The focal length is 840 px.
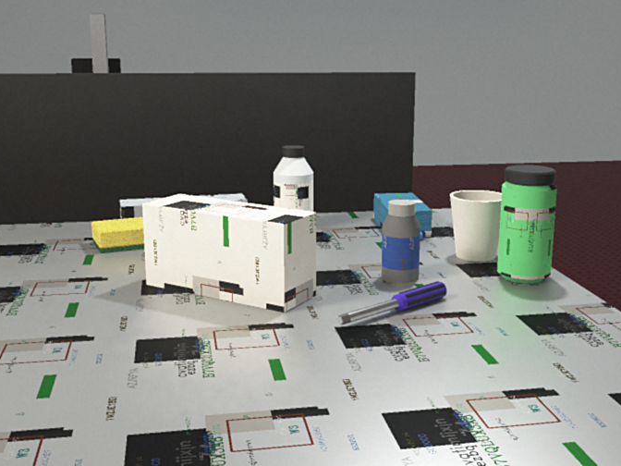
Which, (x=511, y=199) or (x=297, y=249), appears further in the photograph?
(x=511, y=199)

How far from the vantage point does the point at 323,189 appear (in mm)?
1585

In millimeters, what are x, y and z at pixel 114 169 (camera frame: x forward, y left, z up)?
(1513, 352, 114)

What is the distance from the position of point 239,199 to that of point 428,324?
464mm

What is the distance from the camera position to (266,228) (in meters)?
0.83

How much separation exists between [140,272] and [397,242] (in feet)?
0.99

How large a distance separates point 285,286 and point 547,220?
0.30 m

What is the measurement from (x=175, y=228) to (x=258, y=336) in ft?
0.58

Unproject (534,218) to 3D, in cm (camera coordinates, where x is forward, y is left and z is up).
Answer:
(90.7, -24.6, 1.6)

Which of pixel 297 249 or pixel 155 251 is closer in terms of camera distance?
pixel 297 249

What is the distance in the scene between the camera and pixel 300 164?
1.14 metres

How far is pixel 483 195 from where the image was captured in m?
1.05

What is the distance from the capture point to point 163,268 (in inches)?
35.87

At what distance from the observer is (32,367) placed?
711mm

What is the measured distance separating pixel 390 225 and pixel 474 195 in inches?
7.10

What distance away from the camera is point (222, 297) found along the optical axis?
34.50 inches

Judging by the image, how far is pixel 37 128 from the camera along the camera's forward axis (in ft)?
4.84

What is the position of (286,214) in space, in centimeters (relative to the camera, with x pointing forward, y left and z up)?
(85.9, 2.4, 1.9)

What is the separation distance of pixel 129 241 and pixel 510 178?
1.570 ft

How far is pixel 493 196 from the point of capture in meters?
1.04
